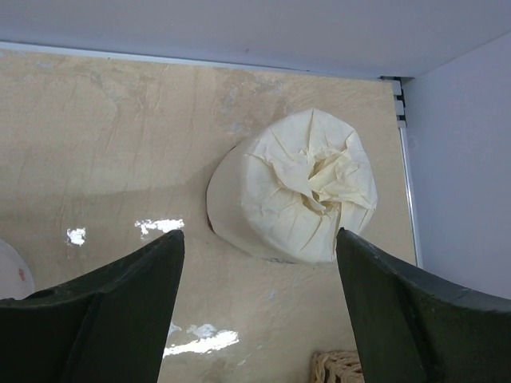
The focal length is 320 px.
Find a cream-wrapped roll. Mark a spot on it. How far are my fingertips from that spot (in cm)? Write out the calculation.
Where the fingertips would meet: pixel (258, 234), depth ≈ 14.9 cm
Cream-wrapped roll: pixel (295, 183), depth ≈ 20.2 cm
Ahead = object depth - fingertip depth = 20.2 - 14.9 = 5.3 cm
Right of the fingertips ≈ 2.3 cm
Down from the fingertips ≈ -2.6 cm
Distance = √(ahead² + right² + down²) = √(5.3² + 2.3² + (-2.6)²) = 6.3 cm
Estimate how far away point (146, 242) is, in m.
0.279
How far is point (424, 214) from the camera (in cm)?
46.3
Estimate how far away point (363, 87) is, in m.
0.403
